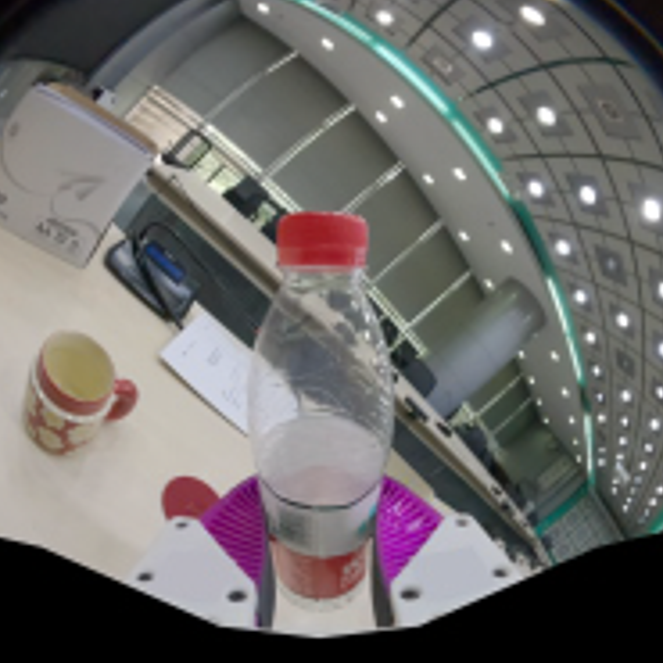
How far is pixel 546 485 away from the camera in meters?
6.150

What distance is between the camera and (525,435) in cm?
783.2

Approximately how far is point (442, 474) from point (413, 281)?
4.009 m

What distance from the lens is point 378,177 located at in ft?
15.898

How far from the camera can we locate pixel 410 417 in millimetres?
2104

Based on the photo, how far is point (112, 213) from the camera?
36.3 centimetres

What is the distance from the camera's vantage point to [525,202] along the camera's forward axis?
8.775 feet

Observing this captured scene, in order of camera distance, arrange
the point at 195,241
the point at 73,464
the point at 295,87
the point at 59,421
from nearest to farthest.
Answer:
the point at 59,421 → the point at 73,464 → the point at 195,241 → the point at 295,87

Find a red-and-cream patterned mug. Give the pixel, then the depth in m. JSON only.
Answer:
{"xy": [73, 392], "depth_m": 0.176}

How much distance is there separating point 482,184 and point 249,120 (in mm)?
3453

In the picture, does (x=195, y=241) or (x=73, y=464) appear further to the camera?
(x=195, y=241)

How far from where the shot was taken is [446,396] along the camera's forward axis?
4.297 m

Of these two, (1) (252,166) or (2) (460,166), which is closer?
(2) (460,166)

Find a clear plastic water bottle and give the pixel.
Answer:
(320, 385)

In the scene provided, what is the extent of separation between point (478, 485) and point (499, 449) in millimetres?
7197

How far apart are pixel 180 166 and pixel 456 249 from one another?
16.965ft

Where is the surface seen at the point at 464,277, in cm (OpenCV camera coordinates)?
(280.7, -117.1, 617.0)

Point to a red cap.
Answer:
(324, 241)

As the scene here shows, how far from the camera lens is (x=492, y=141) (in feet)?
7.600

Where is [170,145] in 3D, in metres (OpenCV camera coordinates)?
(-2.417, -2.922, 3.672)
